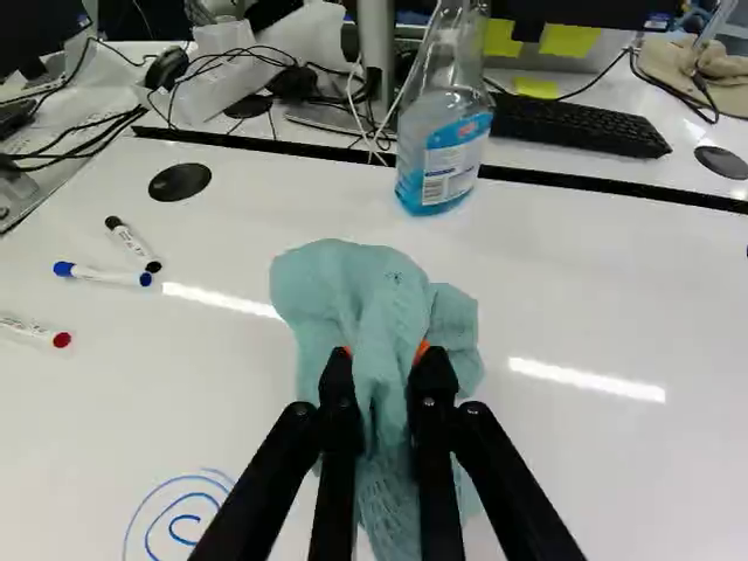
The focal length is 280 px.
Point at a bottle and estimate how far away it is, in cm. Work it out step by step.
Position in the image: (445, 108)
Opposite edges: (400, 105), (492, 109)
Size in the image = sqrt((492 - 400)^2 + (109 - 105)^2) = 92 px
Actual size ≈ 9.5 cm
Depth = focal length * actual size / size in the image = 280 * 9.5 / 92 = 28.9 cm
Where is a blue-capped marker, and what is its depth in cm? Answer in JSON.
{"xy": [66, 269], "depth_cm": 31.4}
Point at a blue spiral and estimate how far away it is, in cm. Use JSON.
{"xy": [206, 487], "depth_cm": 21.6}
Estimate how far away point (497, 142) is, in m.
0.46
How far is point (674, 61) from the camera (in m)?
0.58
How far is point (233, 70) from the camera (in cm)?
49.6
